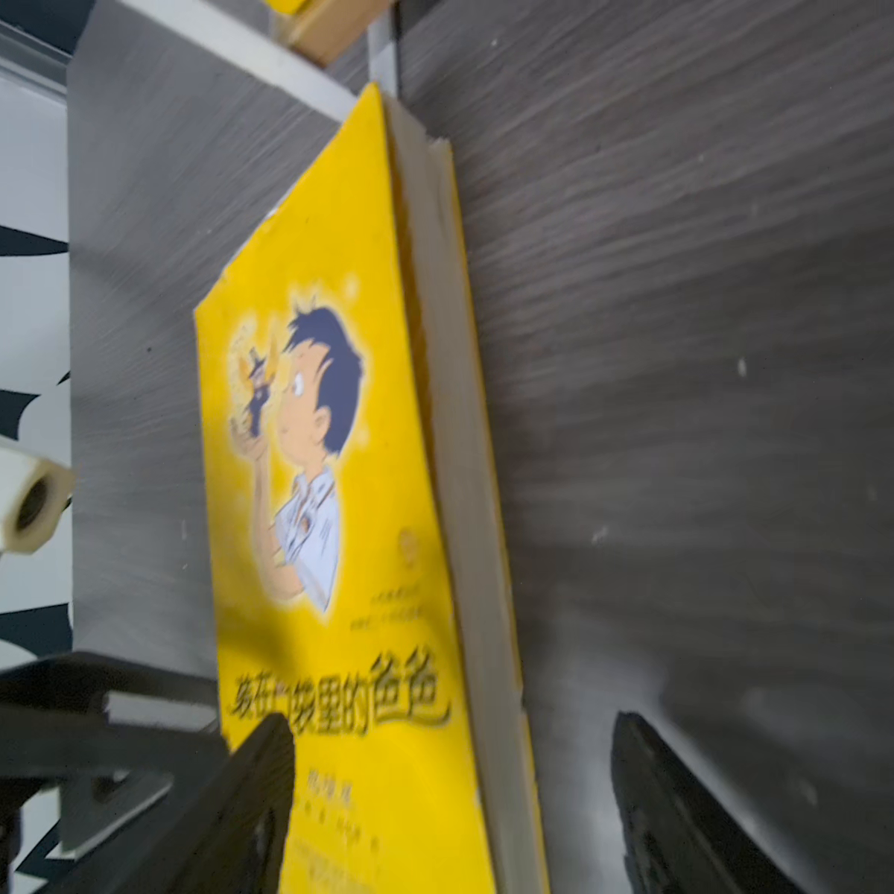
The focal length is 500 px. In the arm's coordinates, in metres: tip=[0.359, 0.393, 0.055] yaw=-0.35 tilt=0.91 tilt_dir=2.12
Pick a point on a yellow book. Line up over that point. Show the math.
Yellow book: at (352, 501)
Spot straight below the gripper: (552, 682)
Error right in the image ≈ -0.050 m
Error up in the image ≈ 0.039 m
Image right, in the arm's axes = (cos(yaw), sin(yaw)) = (cos(-0.35), sin(-0.35)) = (0.939, -0.343)
Image up, in the arm's axes = (-sin(yaw), cos(yaw)) = (0.343, 0.939)
Move = error right × image right + error up × image up = -0.050 × (0.939, -0.343) + 0.039 × (0.343, 0.939) = (-0.034, 0.054) m
New position = tip + move = (0.359, 0.393) + (-0.034, 0.054) = (0.325, 0.447) m
Distance to move = √((-0.034)² + 0.054²) = 0.064 m
Already lined up (within 0.02 m)? 0.064 ≥ 0.02, so no
